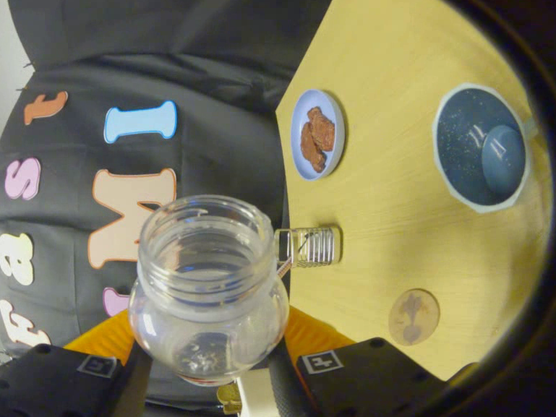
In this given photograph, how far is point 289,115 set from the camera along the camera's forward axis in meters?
0.636

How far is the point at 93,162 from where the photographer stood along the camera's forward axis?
64.5 cm

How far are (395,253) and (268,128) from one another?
0.667m

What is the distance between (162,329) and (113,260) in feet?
2.381

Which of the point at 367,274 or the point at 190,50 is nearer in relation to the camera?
the point at 367,274

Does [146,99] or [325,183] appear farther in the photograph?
[146,99]

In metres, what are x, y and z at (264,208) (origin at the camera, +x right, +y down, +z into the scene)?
(-0.041, 0.000, 0.758)

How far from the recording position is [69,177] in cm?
61.2

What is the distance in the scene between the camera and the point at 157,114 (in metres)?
0.728

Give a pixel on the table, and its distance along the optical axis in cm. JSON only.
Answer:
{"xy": [395, 228], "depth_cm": 28.2}

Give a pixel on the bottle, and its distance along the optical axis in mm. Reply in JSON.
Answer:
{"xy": [208, 293], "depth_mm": 77}

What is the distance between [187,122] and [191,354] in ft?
2.751

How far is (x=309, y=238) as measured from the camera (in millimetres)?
408

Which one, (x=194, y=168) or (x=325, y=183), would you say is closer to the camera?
(x=325, y=183)

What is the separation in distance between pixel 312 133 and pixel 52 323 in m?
1.157

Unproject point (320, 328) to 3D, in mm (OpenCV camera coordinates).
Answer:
(26, 69, 107)

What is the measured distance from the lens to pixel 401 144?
263 millimetres

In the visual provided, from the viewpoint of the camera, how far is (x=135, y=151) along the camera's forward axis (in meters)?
0.688

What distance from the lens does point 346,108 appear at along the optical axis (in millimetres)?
376
